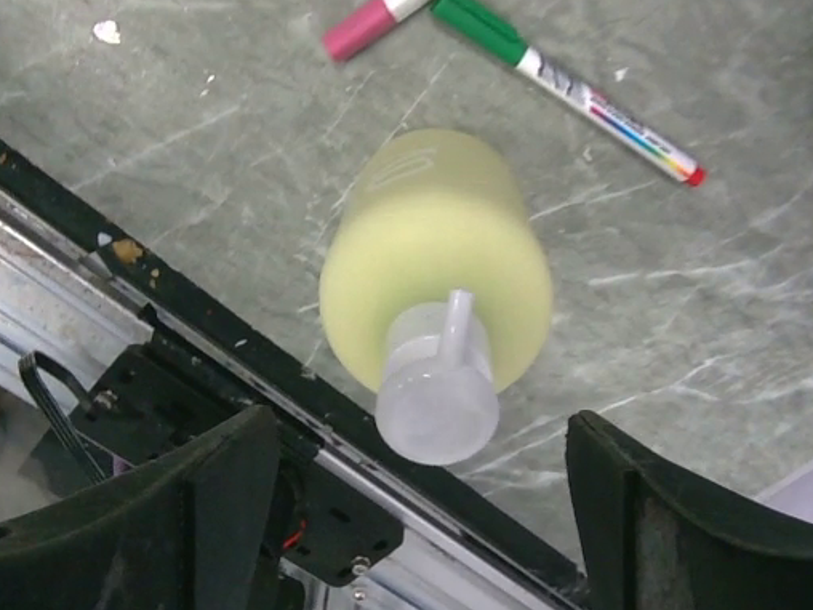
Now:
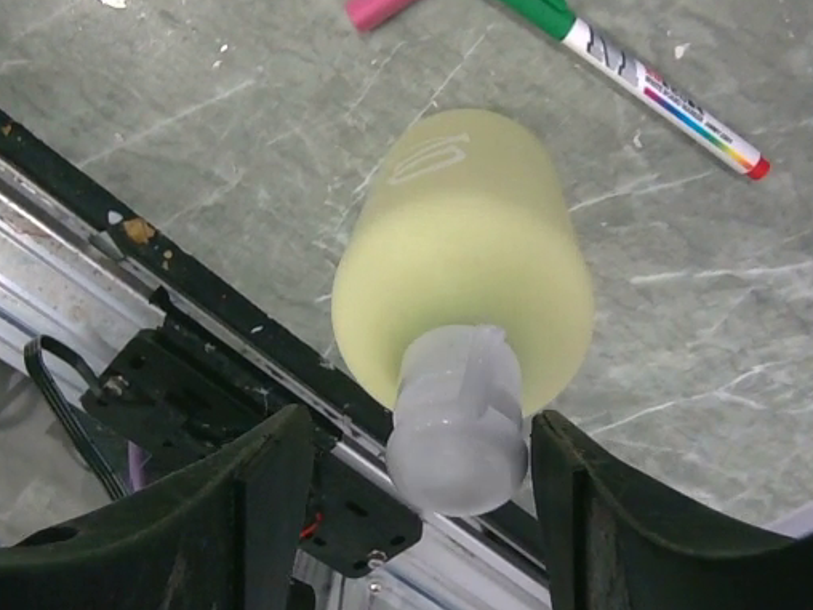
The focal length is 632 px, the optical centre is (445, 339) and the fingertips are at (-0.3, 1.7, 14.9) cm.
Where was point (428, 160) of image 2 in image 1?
[401, 169]
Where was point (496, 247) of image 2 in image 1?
[466, 237]
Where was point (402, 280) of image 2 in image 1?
[383, 269]
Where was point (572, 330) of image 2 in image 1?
[535, 312]
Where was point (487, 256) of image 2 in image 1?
[457, 245]
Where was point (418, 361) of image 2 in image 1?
[400, 332]
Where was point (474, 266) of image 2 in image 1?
[446, 253]
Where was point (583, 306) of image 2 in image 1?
[544, 292]
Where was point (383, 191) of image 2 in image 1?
[361, 197]
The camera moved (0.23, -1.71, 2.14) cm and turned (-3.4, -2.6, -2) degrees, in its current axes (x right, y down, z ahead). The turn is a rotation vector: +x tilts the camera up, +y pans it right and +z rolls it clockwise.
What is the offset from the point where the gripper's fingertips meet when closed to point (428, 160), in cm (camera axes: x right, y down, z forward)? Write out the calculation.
Match in image 1: (401, 169)
Lens distortion: small
Corrected for the turn = (401, 169) rotated by (3.4, 2.6, 2) degrees = (436, 127)
Shift in y = 127 - 160 = -33 px
Pixels from centre = 127 - 339 = -212 px
Depth = (focal length * move down - pixels from centre * move ahead) / shift = (632 * (-1.71) - (-212) * 2.14) / (-33) = (-1080.72 - (-453.68)) / (-33) = -627.04 / (-33) = 19.0 cm
Right of the camera = (x - centre x) * depth / focal length = (428 - 445) * 19.0 / 632 = -0.5 cm
Down from the camera = (y - centre y) * depth / focal length = (160 - 339) * 19.0 / 632 = -5.4 cm
From the fingertips = (right, down, depth) - fingertips = (-0.5, -5.4, 19.0) - (-0.3, 1.7, 14.9) = (-0.2, -7.1, 4.1) cm
Would the fingertips close on that exact spot? no
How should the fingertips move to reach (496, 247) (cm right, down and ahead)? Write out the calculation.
Match in image 1: (466, 237)
Lens distortion: small
Corrected for the turn = (466, 237) rotated by (3.4, 2.6, 2) degrees = (499, 199)
Shift in y = 199 - 247 = -48 px
Pixels from centre = 199 - 339 = -140 px
Depth = (focal length * move down - pixels from centre * move ahead) / shift = (632 * (-1.71) - (-140) * 2.14) / (-48) = (-1080.72 - (-299.6)) / (-48) = -781.12 / (-48) = 16.3 cm
Right of the camera = (x - centre x) * depth / focal length = (496 - 445) * 16.3 / 632 = 1.3 cm
Down from the camera = (y - centre y) * depth / focal length = (247 - 339) * 16.3 / 632 = -2.4 cm
From the fingertips = (right, down, depth) - fingertips = (1.3, -2.4, 16.3) - (-0.3, 1.7, 14.9) = (1.6, -4.1, 1.4) cm
Would the fingertips close on that exact spot? no
